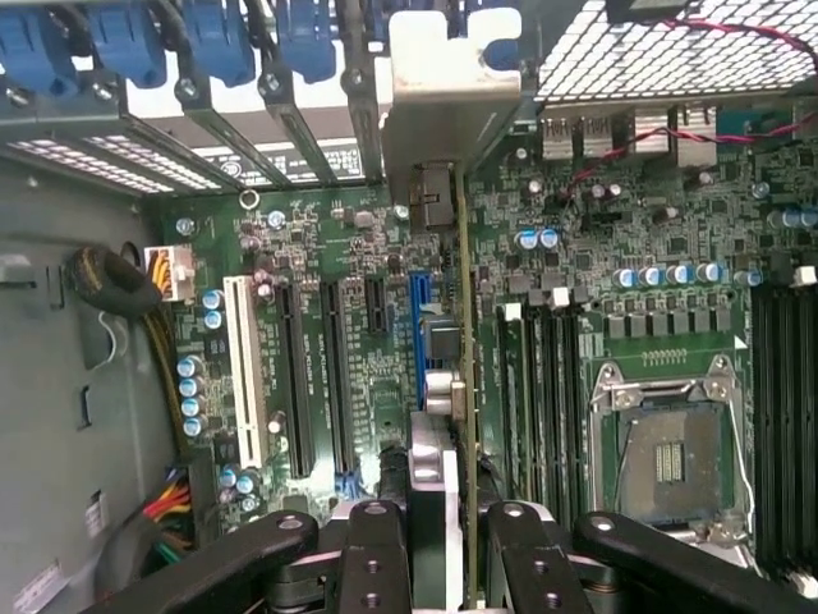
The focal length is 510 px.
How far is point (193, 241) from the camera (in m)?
0.230
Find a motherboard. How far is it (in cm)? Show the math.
Pixel: (617, 288)
Edge pixels: (176, 333), (754, 327)
Size in pixels = sqrt((754 - 176)^2 + (333 - 327)^2) = 578 px
True size ≈ 27.6 cm
Distance from the camera = focal length * true size / size in pixels = 510 * 27.6 / 578 = 24.4 cm
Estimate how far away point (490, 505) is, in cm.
11.2
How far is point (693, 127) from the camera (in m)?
0.205
